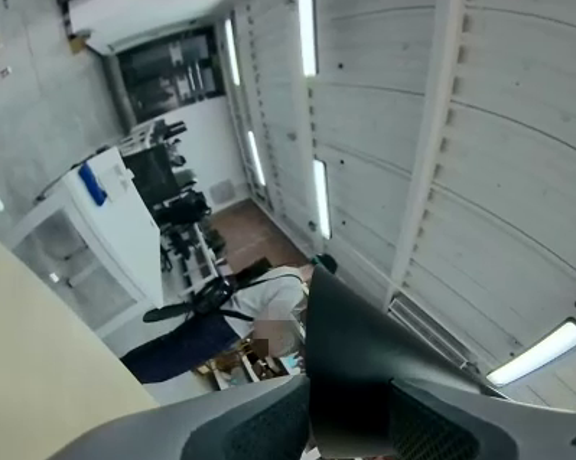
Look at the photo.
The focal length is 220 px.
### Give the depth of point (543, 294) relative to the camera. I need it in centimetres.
The camera is separated from point (543, 294) by 90.9 centimetres.

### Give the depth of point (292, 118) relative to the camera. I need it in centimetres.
The camera is separated from point (292, 118) by 356.3 centimetres.

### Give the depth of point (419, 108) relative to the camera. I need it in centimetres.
The camera is separated from point (419, 108) by 156.8 centimetres.

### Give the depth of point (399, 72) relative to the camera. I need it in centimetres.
The camera is separated from point (399, 72) by 159.6 centimetres.

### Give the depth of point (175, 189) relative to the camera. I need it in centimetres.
The camera is separated from point (175, 189) by 203.6 centimetres.

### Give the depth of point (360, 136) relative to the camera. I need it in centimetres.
The camera is separated from point (360, 136) by 237.3 centimetres.

